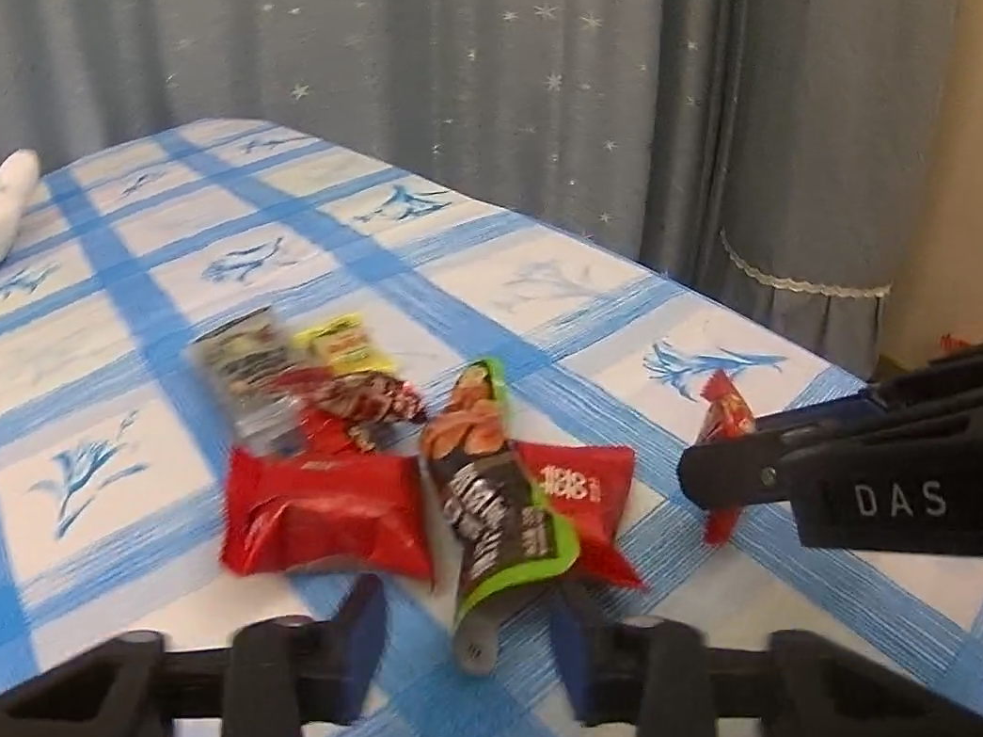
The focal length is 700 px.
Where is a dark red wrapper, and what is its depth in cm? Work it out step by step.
Pixel: (350, 509)
Edge pixels: (227, 510), (422, 517)
Apparent size = √((422 − 227)² + (517 − 510)²) = 195 px
True size ≈ 6.0 cm
Distance = focal length × true size / apparent size = 700 × 6.0 / 195 = 21.5 cm
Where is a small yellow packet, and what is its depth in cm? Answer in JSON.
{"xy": [356, 344], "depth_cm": 29.9}
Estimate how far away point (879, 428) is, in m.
0.118
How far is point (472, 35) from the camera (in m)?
0.940
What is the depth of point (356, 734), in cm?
17.2
